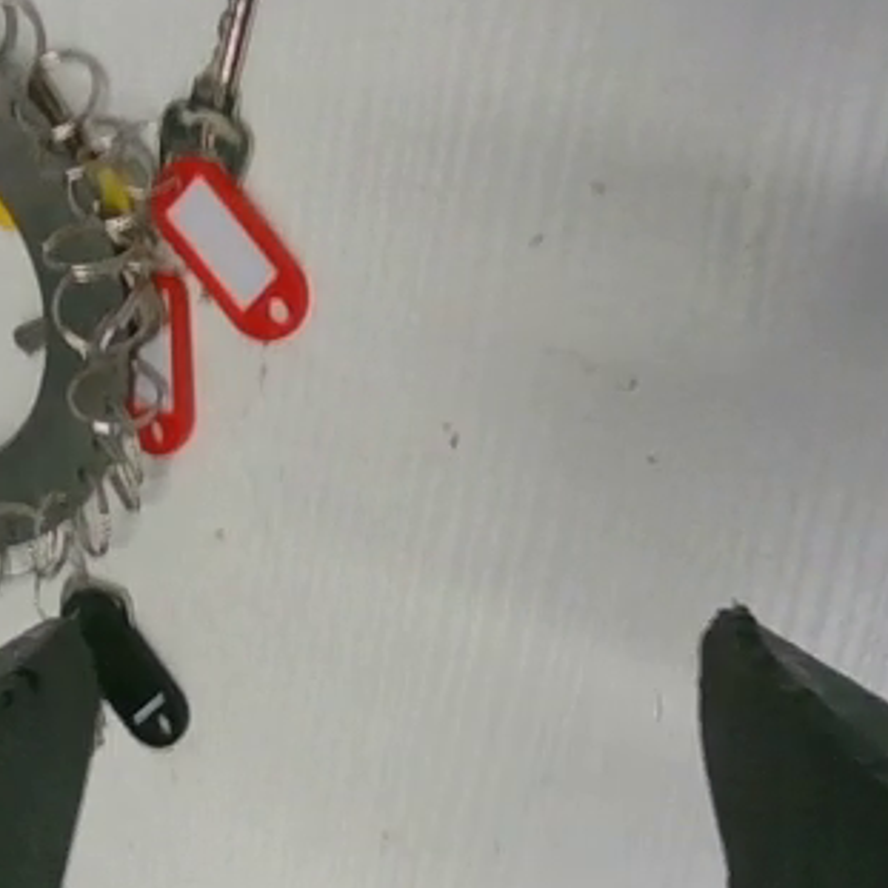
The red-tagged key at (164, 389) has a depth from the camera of 30.6 cm.
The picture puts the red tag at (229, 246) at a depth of 28.7 cm.
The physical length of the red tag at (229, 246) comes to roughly 4.9 cm.
